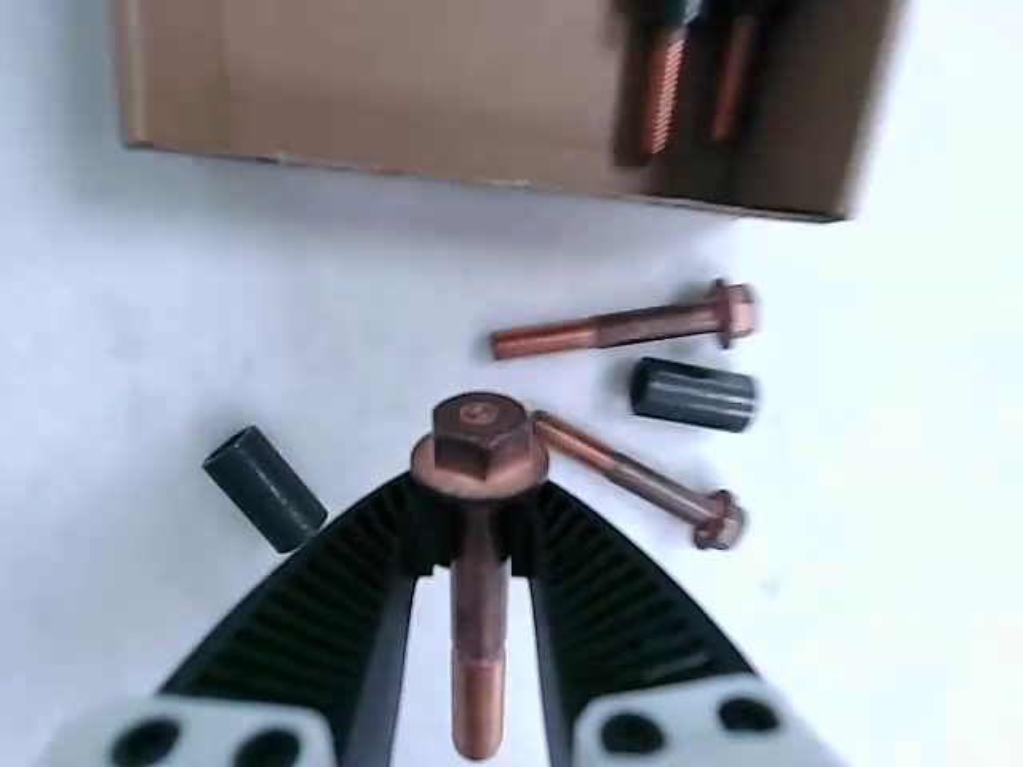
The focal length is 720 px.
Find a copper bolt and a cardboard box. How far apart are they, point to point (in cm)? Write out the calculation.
Copper bolt: pixel (478, 457), depth ≈ 11.7 cm
Cardboard box: pixel (320, 82), depth ≈ 20.0 cm
Difference across the image ≈ 10.7 cm
Depth difference = 20.0 - 11.7 = 8.3 cm
Straight-line distance = √(difference across the image² + depth difference²) = √(10.7² + 8.3²) = 13.5 cm
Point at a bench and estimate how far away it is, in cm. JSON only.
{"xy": [146, 336], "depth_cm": 21.2}
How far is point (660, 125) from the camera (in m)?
0.204
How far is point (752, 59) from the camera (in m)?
0.202
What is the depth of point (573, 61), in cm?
20.7
